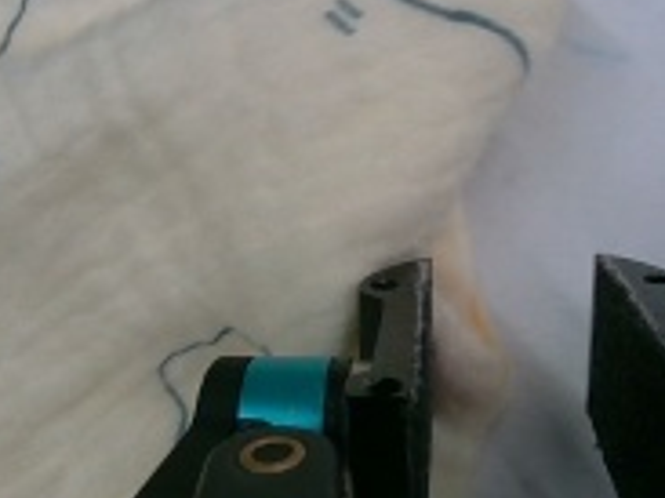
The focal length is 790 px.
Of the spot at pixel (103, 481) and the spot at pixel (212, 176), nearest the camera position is the spot at pixel (103, 481).
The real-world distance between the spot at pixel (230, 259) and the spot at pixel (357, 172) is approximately 2.4 centimeters.
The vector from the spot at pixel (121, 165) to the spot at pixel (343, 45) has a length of 4.3 centimeters.
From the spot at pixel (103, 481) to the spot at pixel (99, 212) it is 4.7 centimeters.
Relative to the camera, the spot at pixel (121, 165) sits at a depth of 14.1 centimeters.
